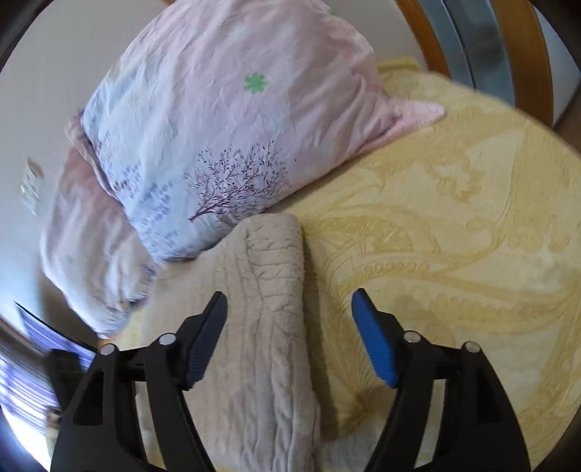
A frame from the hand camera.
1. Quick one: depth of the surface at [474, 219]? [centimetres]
12.2 centimetres
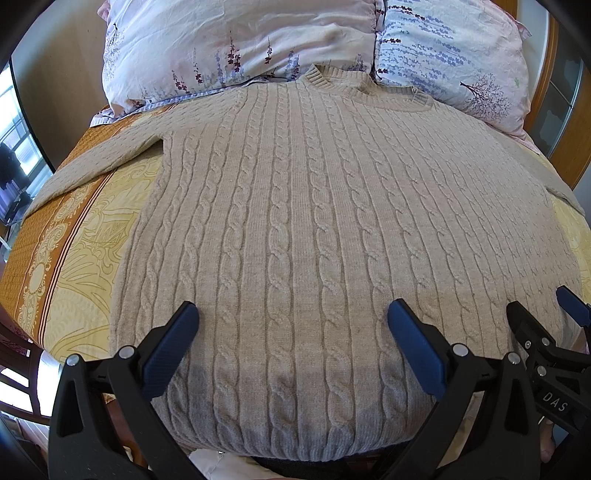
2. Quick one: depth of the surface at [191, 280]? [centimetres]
11.2 centimetres
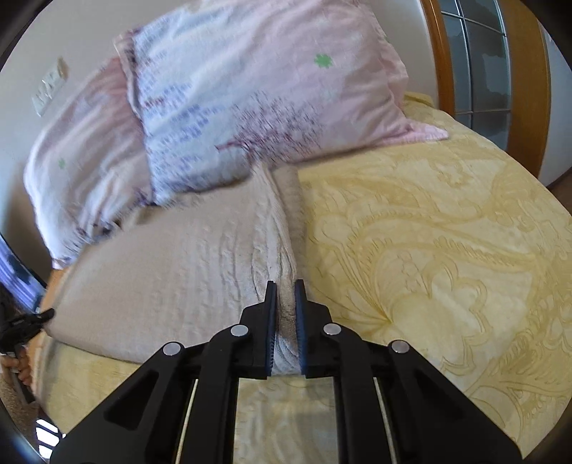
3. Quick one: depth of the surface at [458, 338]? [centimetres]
9.1 centimetres
